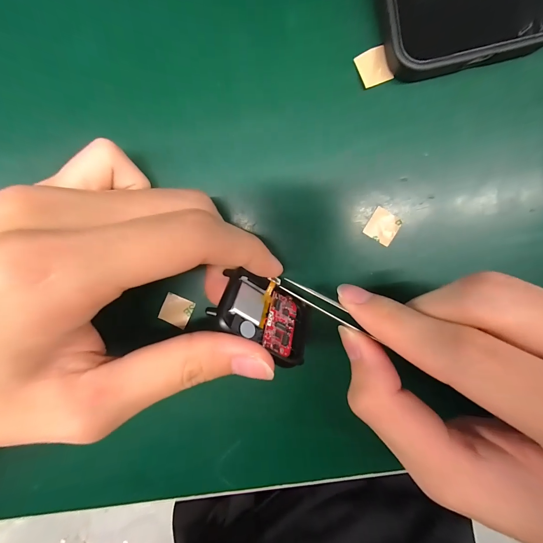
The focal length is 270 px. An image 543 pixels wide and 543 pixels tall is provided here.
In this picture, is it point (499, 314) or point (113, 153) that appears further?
point (113, 153)

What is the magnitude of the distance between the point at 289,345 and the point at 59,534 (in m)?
1.52

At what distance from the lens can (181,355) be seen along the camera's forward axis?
0.313 feet

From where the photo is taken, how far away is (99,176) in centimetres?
11.2

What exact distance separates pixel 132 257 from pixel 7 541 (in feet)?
5.46

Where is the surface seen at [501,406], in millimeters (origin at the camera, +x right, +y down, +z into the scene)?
(67, 39, 78)

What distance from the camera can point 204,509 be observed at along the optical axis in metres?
0.30

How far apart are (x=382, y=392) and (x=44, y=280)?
11.3cm

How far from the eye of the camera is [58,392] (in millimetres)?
84

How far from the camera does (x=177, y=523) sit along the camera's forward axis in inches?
11.76

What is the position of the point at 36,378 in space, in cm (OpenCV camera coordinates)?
(-7.3, 3.3, 8.3)

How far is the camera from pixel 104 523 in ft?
3.35

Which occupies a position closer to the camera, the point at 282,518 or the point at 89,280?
the point at 89,280

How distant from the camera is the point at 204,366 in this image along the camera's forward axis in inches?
3.80

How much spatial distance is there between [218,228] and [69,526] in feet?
4.97

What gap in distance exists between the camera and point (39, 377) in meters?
0.08

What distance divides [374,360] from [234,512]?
30.1cm

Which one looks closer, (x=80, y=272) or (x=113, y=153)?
(x=80, y=272)

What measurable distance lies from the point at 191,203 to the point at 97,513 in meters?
1.46

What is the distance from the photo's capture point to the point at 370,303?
0.11 m

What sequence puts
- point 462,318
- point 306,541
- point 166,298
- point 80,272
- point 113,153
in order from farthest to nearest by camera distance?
point 306,541 → point 166,298 → point 113,153 → point 462,318 → point 80,272

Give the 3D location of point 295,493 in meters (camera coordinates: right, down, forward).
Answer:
(0.027, 0.247, 0.298)

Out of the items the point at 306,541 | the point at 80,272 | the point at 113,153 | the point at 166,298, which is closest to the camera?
the point at 80,272
